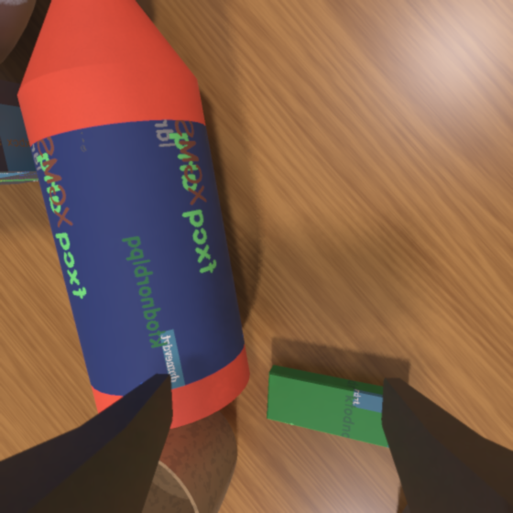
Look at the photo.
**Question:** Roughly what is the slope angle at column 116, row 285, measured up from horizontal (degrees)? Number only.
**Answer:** 15

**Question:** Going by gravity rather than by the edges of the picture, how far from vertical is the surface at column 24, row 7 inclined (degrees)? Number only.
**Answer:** 26

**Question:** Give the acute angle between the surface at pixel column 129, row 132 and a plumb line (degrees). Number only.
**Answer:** 52

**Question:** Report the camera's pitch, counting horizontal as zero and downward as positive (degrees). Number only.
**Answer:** 68

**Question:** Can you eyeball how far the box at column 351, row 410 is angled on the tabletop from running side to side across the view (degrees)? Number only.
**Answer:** 3

